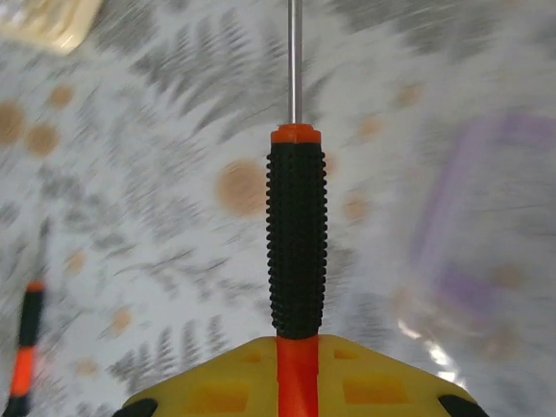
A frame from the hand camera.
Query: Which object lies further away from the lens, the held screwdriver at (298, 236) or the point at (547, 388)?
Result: the point at (547, 388)
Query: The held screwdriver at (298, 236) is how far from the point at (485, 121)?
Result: 21.8 centimetres
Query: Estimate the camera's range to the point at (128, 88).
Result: 30.0 centimetres
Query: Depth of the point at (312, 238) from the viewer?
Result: 8.3 centimetres
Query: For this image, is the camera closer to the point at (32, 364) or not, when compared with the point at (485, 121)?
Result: no
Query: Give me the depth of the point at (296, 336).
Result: 8.1 centimetres
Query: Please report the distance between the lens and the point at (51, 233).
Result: 29.6 centimetres
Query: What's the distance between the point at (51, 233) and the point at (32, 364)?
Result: 9.7 centimetres
